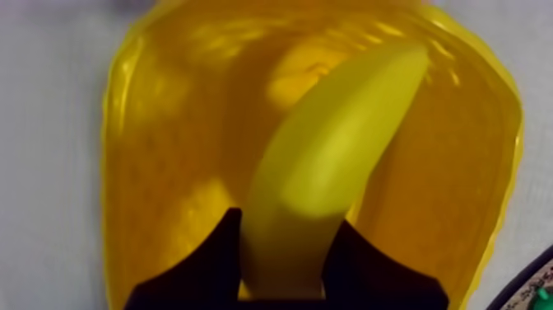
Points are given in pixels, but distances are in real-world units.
dist the point at (34, 183) to the point at (268, 79): 0.255 m
distance between the point at (14, 190) and the point at (30, 208): 0.030 m
camera depth of the point at (34, 183): 0.251 m
camera depth of the point at (86, 89): 0.229 m
closer to viewer the point at (268, 79) vs the point at (14, 190): The point at (268, 79)
